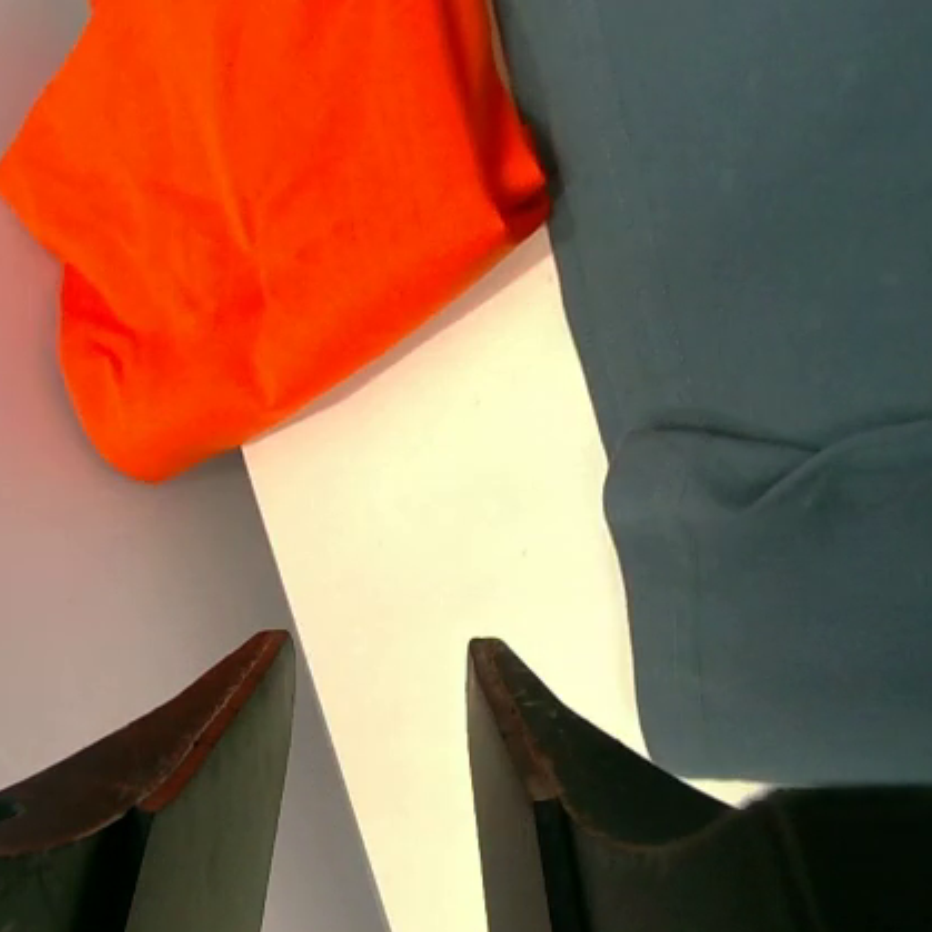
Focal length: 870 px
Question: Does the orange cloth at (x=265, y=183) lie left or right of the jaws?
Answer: left

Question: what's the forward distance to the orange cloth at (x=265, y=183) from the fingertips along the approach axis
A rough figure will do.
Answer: 8 in

